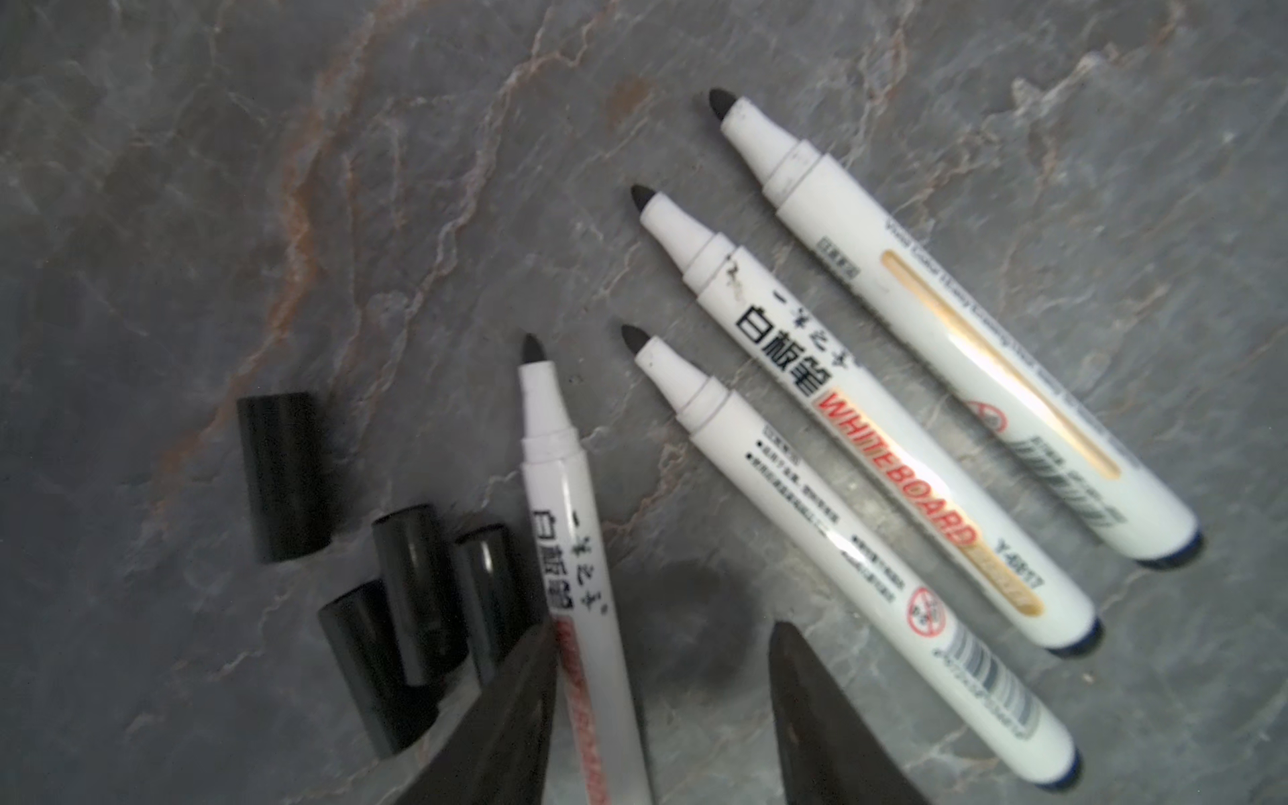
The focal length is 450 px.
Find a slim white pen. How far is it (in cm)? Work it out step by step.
Pixel: (557, 471)
Edge pixels: (543, 578), (607, 566)
Size in pixels = √((607 − 543)² + (578 − 566)²) = 65 px
True size ≈ 1.4 cm
Distance = focal length × true size ÷ size in pixels = 450 × 1.4 ÷ 65 = 9.7 cm
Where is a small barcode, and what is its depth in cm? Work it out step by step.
Pixel: (968, 652)
Edge pixels: (953, 638), (1035, 717)
Size in pixels = √((1035 − 953)² + (717 − 638)²) = 114 px
True size ≈ 2.3 cm
Distance = focal length × true size ÷ size in pixels = 450 × 2.3 ÷ 114 = 9.1 cm
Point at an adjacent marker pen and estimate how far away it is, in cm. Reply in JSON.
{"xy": [829, 210], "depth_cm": 8.8}
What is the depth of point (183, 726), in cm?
11.7
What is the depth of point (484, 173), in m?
0.102
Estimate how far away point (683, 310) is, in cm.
10.1
